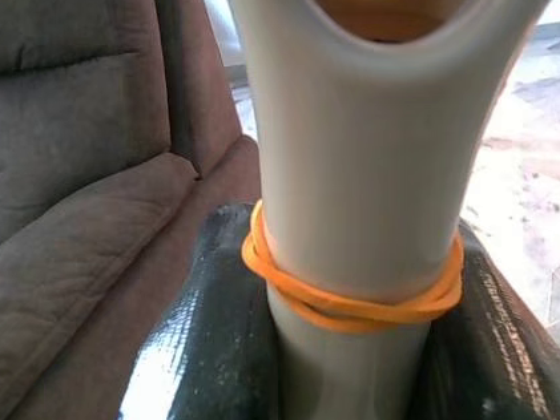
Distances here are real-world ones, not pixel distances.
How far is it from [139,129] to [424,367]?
2.671 feet

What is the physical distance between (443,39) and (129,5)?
32.96 inches

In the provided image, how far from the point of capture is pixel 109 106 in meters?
0.81

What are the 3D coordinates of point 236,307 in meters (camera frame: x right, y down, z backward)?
(-0.005, 0.011, -0.062)

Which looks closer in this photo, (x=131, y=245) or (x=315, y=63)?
(x=315, y=63)

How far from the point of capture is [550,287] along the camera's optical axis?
1.09 m

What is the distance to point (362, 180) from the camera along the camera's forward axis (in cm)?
6.7

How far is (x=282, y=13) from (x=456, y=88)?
0.073 feet

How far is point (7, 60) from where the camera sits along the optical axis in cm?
84.1

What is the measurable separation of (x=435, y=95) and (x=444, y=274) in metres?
0.02

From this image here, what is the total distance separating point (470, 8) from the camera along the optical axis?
2.49 inches

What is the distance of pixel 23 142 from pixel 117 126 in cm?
15.8

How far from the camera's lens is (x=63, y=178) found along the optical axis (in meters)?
0.84

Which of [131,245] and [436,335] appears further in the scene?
[131,245]

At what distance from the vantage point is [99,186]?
0.81 m

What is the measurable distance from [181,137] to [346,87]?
859 millimetres

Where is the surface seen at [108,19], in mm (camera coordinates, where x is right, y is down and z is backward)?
(-254, -284, -798)

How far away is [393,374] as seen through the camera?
6.5 centimetres

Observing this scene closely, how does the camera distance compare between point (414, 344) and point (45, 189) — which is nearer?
point (414, 344)

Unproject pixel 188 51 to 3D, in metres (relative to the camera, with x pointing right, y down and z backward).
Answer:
(-0.152, -0.264, -0.893)

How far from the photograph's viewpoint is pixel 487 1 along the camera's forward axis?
6.2cm
